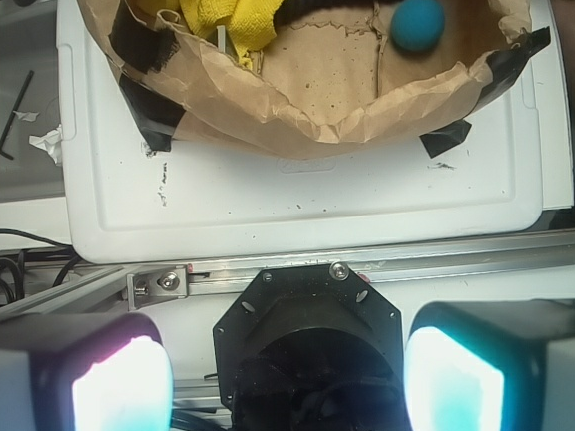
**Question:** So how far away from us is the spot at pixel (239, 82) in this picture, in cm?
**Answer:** about 15.3cm

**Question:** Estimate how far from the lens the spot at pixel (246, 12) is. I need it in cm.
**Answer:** about 24.6cm

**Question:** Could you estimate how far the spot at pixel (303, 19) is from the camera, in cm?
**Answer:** about 28.0cm

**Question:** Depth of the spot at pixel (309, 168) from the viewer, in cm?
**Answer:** about 30.1cm

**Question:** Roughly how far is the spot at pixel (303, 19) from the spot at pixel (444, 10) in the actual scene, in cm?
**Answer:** about 11.4cm

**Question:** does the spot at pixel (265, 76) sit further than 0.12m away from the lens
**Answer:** yes

